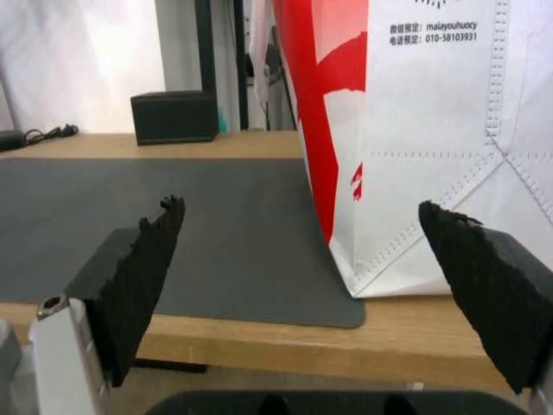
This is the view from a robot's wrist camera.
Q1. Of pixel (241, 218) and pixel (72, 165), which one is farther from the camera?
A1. pixel (72, 165)

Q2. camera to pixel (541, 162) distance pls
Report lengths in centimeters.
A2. approx. 23.1 cm

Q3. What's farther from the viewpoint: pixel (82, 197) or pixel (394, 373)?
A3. pixel (82, 197)

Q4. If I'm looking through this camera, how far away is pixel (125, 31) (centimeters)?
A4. approx. 85.1 cm

